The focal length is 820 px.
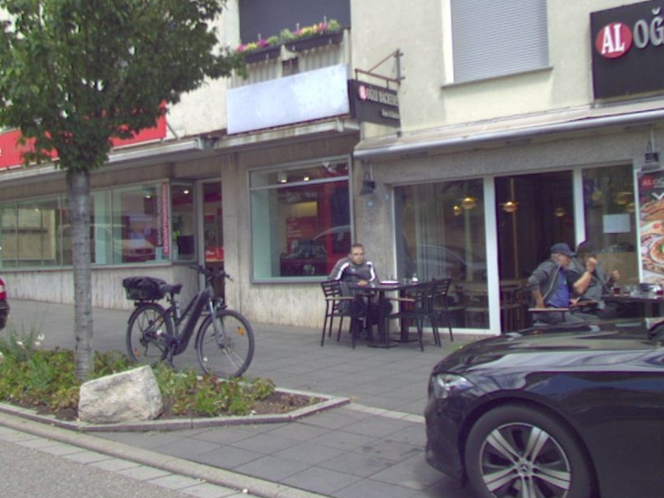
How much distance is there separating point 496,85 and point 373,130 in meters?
1.85

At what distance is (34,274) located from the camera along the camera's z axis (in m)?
16.7

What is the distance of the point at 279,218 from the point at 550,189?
5721 millimetres

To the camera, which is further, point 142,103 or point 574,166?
point 574,166

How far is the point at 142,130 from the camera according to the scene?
320 inches

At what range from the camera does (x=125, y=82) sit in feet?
25.1

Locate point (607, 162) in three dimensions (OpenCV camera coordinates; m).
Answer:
(3.27, -1.01, 10.12)

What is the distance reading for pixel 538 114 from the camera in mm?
10339

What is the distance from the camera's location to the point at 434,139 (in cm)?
1089

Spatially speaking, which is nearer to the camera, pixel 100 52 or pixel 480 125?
pixel 100 52

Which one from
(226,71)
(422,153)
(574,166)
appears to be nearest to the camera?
(226,71)

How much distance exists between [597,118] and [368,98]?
2722 millimetres

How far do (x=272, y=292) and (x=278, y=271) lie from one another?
4.03 ft

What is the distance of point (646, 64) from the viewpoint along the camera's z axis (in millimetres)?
9544

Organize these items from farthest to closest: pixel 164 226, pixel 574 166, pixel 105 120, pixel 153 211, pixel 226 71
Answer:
pixel 153 211, pixel 164 226, pixel 574 166, pixel 226 71, pixel 105 120

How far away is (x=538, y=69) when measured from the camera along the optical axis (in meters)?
10.3

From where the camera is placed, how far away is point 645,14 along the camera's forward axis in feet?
31.4

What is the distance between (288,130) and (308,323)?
2894mm

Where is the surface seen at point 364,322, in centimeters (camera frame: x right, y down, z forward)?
(42, 94, 1107)

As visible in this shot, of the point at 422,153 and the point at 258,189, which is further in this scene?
the point at 258,189

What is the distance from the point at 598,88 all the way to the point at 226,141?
213 inches

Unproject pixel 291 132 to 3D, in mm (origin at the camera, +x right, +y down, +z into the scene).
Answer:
(-596, -1635, 11749)

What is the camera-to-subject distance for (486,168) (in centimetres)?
1071
